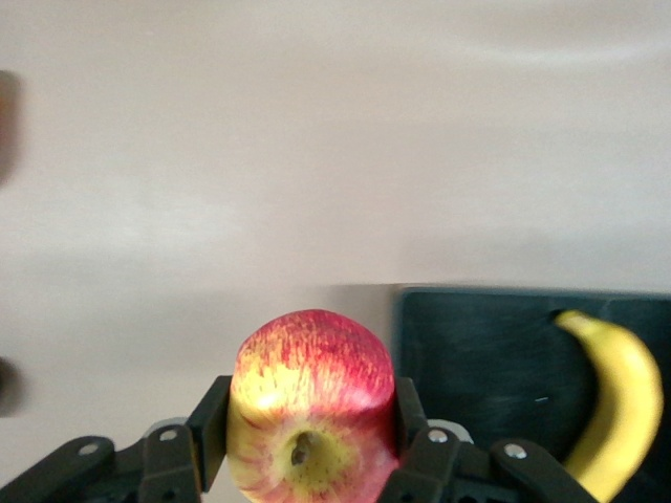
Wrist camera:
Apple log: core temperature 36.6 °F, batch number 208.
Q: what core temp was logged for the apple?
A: 36.6 °F
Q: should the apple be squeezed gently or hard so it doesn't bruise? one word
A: Gently
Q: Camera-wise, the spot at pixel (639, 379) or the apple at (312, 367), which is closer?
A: The apple at (312, 367).
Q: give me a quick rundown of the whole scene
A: A red and yellow apple is between the black gripper fingers, above a pale, shiny surface. A banana and a dark tray are off to the right.
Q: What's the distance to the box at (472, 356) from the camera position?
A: About 39 centimeters.
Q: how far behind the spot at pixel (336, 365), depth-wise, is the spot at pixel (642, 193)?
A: About 24 centimeters.
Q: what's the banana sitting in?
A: a dark tray
